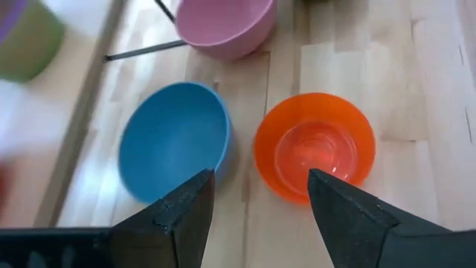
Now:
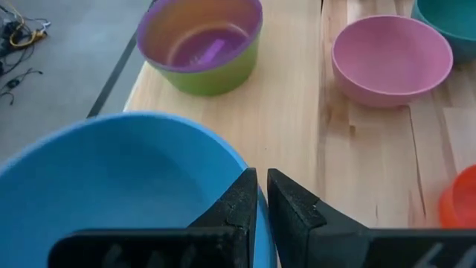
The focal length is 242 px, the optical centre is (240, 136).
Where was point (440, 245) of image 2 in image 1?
on the gripper
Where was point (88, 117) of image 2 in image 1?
hidden
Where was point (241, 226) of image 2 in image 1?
on the gripper
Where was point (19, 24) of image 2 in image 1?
hidden
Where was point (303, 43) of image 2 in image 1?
[99, 16]
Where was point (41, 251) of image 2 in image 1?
out of view
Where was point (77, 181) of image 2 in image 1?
out of view
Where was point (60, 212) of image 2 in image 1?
out of view
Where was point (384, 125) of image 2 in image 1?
[244, 75]
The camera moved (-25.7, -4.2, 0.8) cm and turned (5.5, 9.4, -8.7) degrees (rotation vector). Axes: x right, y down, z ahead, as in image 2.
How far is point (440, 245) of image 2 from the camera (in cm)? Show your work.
Same point in image 1: it moves with the camera, so can't triangulate
Estimated depth ~ 3.5 cm
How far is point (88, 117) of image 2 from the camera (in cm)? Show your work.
Same point in image 1: hidden, so can't triangulate
Estimated depth ~ 157.5 cm
